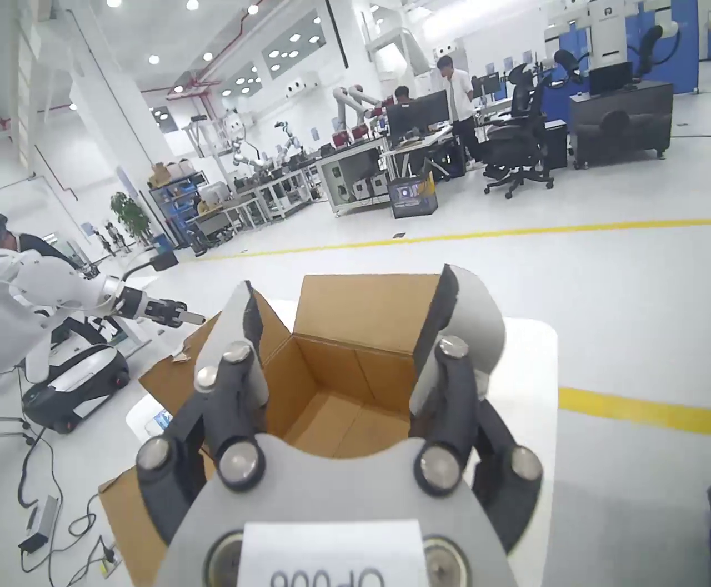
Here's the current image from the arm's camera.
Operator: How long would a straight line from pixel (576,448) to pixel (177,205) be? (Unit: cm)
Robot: 563
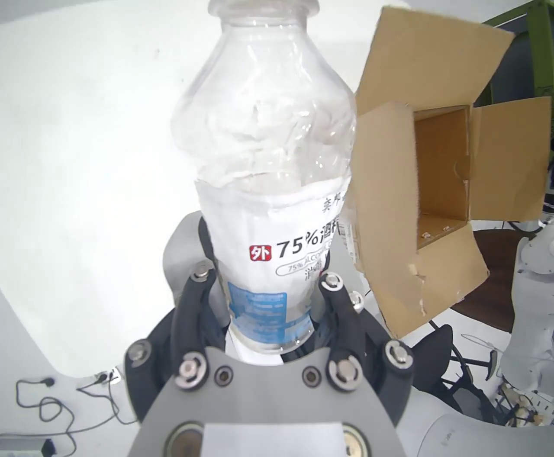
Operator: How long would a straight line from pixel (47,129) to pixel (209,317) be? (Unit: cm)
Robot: 41
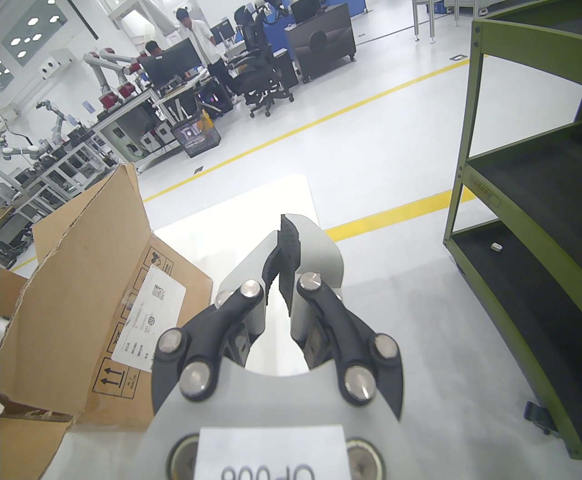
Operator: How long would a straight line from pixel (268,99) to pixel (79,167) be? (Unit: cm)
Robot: 352
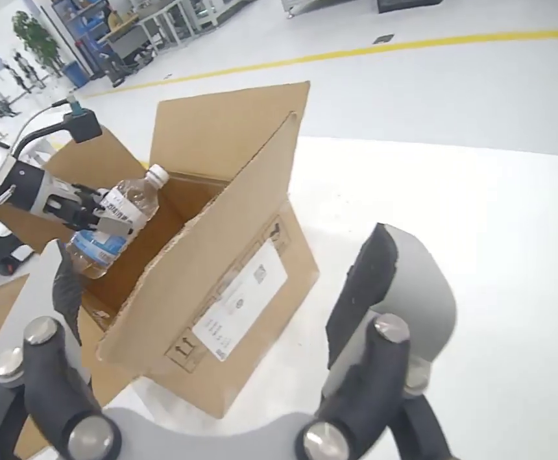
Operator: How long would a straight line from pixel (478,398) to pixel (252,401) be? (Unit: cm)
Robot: 24
